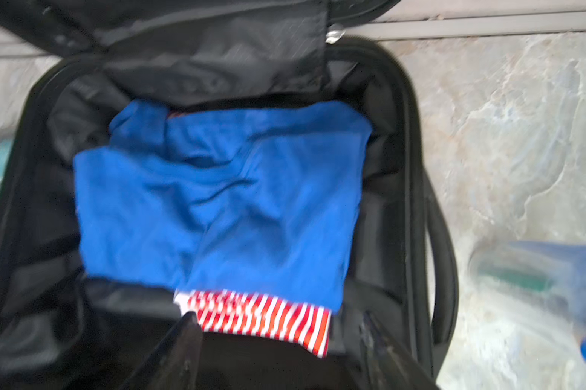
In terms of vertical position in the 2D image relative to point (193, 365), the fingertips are further up.
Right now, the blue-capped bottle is 20 centimeters from the gripper tips.
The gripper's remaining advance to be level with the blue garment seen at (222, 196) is 16 centimeters.
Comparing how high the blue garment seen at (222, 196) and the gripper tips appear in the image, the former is higher.
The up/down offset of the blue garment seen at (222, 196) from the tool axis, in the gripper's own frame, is 4 centimeters down.
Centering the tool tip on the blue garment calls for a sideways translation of 5 centimeters left.
